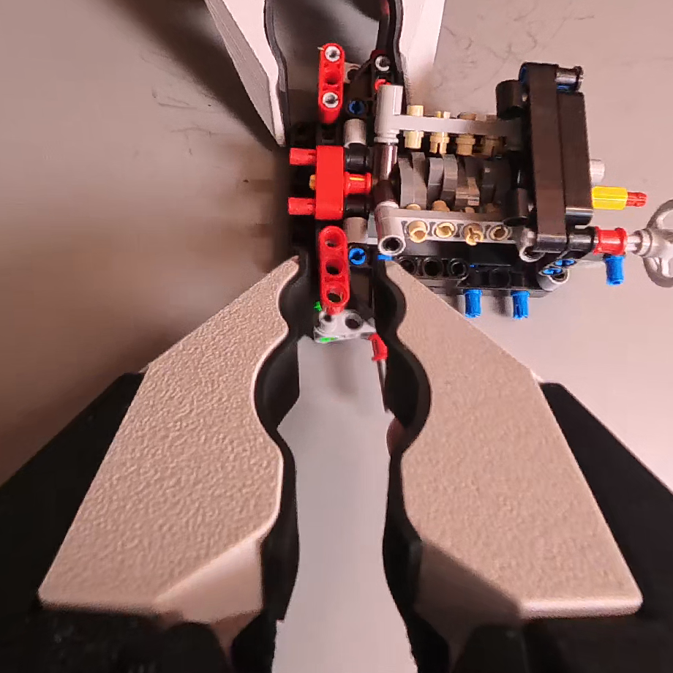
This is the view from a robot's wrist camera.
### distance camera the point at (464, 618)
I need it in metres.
roughly 0.071 m

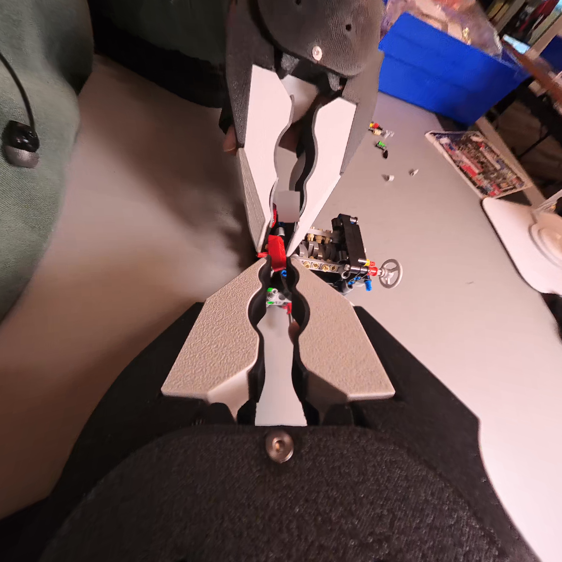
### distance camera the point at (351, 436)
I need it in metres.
roughly 0.051 m

